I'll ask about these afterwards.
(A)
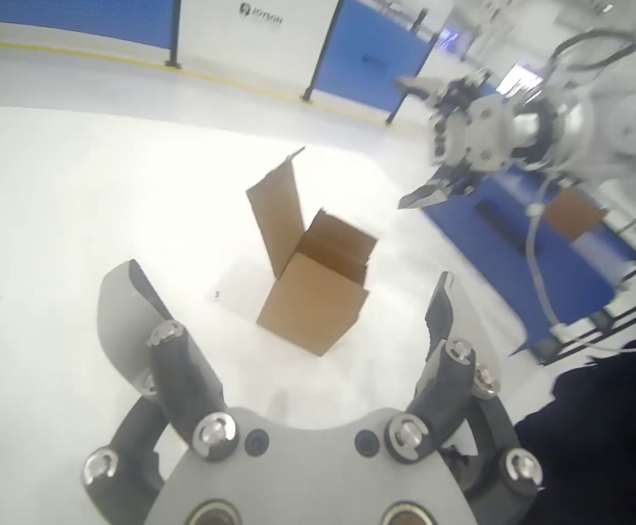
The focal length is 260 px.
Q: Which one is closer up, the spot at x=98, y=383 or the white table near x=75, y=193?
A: the spot at x=98, y=383
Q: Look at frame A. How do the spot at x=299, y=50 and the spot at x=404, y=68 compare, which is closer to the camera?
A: the spot at x=299, y=50
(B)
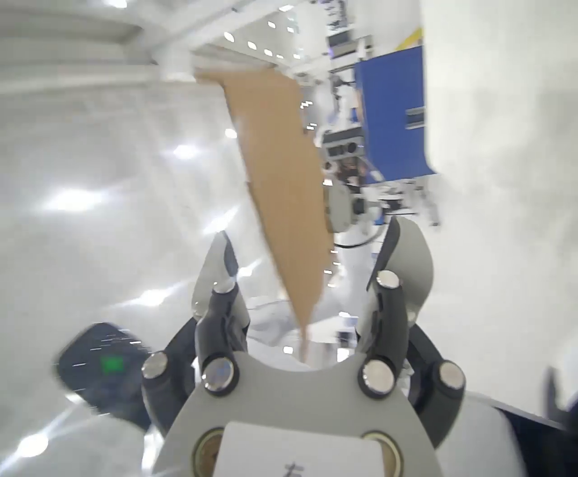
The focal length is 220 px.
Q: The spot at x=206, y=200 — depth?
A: 477cm
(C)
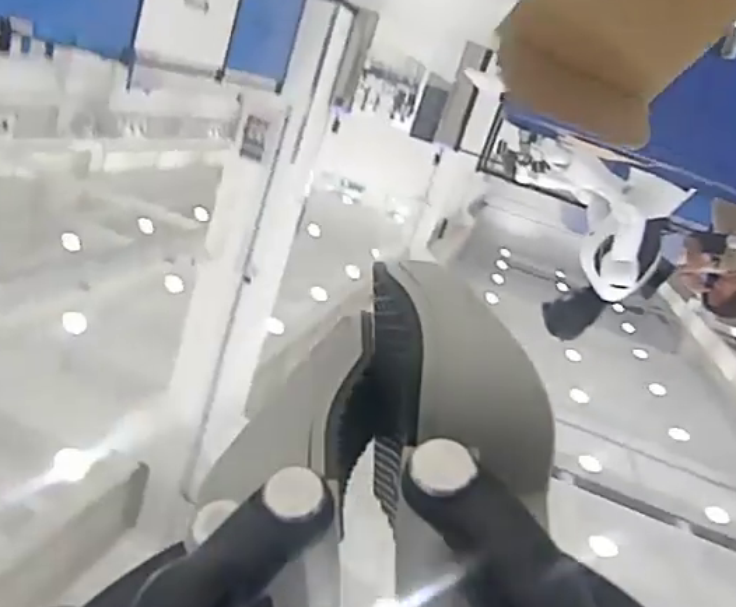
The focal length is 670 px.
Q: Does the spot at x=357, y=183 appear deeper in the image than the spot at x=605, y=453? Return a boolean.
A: true
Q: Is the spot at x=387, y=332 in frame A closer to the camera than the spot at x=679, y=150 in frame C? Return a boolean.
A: true
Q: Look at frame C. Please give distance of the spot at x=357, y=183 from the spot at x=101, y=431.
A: 392cm
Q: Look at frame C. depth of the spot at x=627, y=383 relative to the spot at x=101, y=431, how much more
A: 156cm
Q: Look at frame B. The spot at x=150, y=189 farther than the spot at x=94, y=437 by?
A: 134cm
